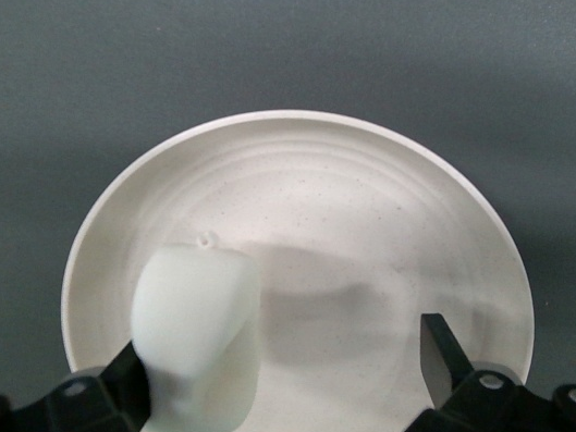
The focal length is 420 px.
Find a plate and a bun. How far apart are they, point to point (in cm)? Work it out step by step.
Plate: at (333, 212), depth ≈ 18.3 cm
Bun: at (197, 335), depth ≈ 12.9 cm
Offset across the image ≈ 5.4 cm
Depth offset = 18.3 - 12.9 = 5.4 cm
Distance = √(offset across the image² + depth offset²) = √(5.4² + 5.4²) = 7.6 cm
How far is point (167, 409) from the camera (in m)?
0.128
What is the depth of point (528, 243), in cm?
18.8
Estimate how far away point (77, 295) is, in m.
0.180
